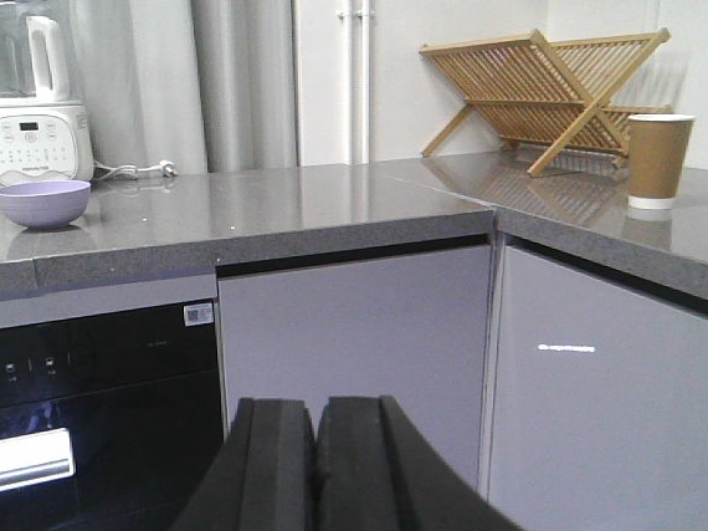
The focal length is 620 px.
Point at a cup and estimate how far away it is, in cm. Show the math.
Pixel: (658, 136)
Edge pixels: (661, 115), (661, 208)
Size in the image = 208 - 115 = 93 px
True size ≈ 13.7 cm
Depth = focal length × true size / size in the image = 620 × 13.7 / 93 = 91.3 cm
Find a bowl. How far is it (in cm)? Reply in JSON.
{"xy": [49, 204], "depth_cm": 87.4}
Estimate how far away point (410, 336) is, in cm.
101.8
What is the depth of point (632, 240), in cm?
76.5
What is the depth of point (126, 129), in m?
1.368
